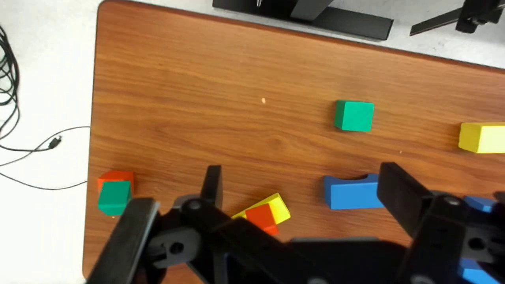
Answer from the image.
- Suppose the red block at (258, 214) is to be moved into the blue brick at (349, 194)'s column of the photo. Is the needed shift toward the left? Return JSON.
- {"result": "no"}
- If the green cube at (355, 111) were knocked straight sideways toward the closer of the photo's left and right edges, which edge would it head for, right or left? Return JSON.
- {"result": "right"}
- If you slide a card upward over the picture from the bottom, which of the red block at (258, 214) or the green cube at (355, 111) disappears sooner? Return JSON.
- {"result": "the red block"}
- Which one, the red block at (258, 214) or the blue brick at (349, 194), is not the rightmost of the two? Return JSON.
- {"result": "the red block"}
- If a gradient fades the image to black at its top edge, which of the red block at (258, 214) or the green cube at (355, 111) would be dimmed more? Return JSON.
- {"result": "the green cube"}
